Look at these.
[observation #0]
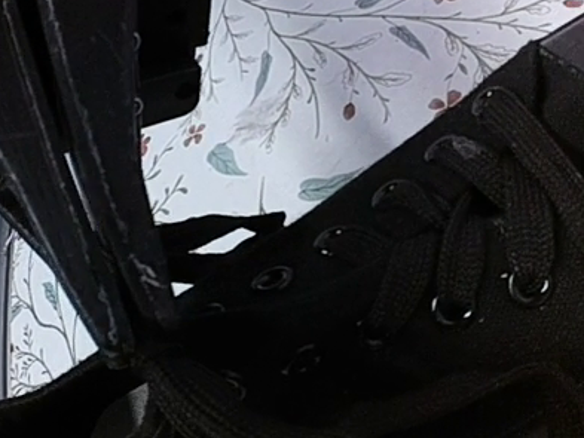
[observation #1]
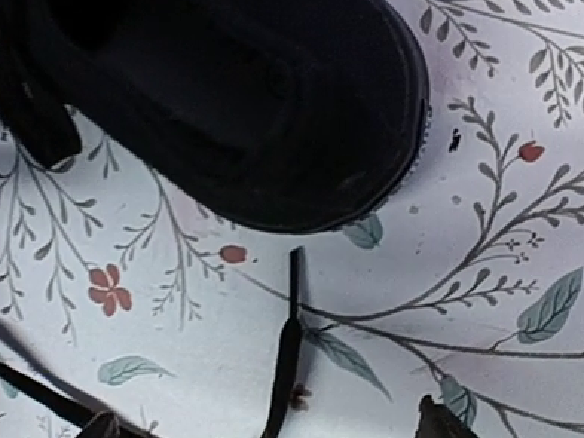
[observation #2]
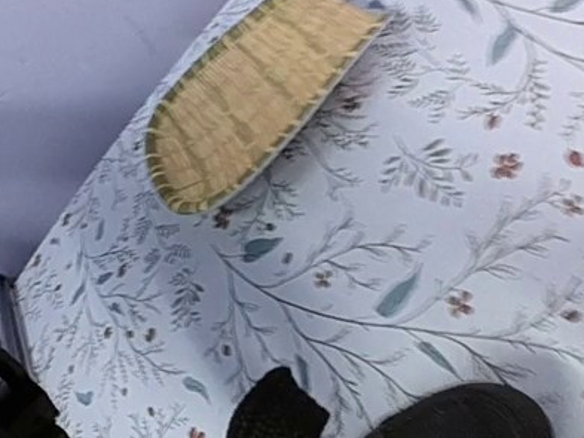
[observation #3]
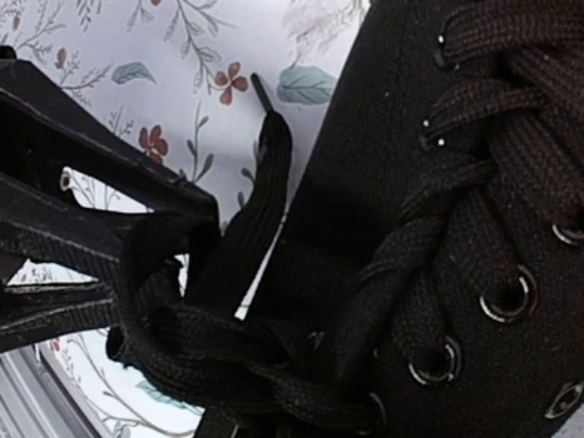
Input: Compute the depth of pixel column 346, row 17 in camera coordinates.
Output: Close to 5.6 in.
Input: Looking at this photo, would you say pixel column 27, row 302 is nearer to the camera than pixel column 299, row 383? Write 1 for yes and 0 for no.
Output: 0
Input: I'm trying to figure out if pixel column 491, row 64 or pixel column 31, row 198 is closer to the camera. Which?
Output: Going with pixel column 491, row 64.
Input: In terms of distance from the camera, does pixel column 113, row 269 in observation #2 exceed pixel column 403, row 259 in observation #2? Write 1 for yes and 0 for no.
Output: 1
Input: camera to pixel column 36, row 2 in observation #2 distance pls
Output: 18.7 in from the camera.
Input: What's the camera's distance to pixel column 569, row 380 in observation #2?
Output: Estimated at 7.7 in.
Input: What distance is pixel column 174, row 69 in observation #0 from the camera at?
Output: It's about 5.5 in away.
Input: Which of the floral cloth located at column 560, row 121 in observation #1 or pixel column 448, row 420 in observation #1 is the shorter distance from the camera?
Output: Pixel column 448, row 420 in observation #1, by the look of it.
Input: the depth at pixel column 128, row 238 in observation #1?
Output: Approximately 6.2 in.
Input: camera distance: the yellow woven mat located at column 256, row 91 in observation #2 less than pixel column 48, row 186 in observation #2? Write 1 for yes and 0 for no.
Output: 1
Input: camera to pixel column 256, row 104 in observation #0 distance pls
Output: It's roughly 9.2 in from the lens.
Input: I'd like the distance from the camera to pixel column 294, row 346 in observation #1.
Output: 5.5 in.
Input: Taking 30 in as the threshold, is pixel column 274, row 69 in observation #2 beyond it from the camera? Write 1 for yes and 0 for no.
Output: 0
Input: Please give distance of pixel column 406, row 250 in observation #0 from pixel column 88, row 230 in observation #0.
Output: Somewhere around 2.4 in.
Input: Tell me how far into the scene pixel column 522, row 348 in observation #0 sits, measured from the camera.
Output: About 3.6 in.
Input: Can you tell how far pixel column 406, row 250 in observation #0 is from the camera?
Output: It's about 3.9 in away.
